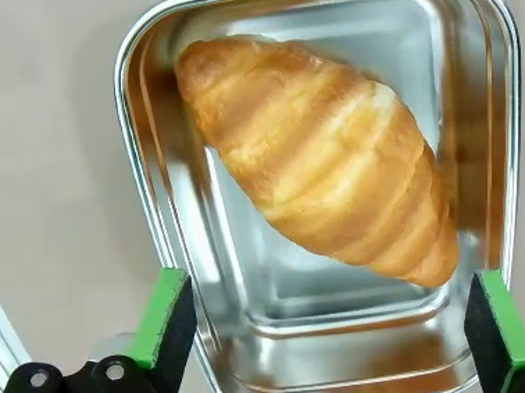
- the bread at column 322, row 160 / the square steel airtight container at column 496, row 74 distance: 6.6 centimetres
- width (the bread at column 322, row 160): 6.6 centimetres
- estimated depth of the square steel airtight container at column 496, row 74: 16.2 centimetres
